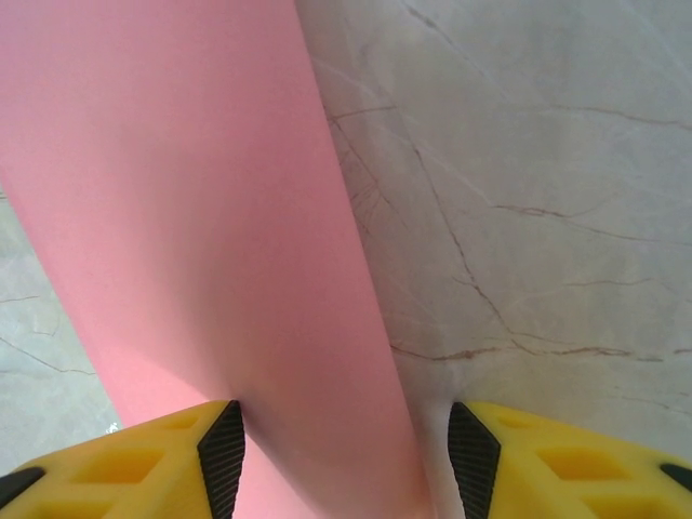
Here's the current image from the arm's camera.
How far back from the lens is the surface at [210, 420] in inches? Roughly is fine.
Estimated at 3 in.
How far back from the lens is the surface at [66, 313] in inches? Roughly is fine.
Estimated at 4 in.
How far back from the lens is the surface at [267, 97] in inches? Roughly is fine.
Estimated at 3 in.
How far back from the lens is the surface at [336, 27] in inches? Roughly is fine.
Estimated at 3 in.
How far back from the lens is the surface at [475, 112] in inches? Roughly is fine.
Estimated at 3 in.
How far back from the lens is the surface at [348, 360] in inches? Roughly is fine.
Estimated at 4 in.
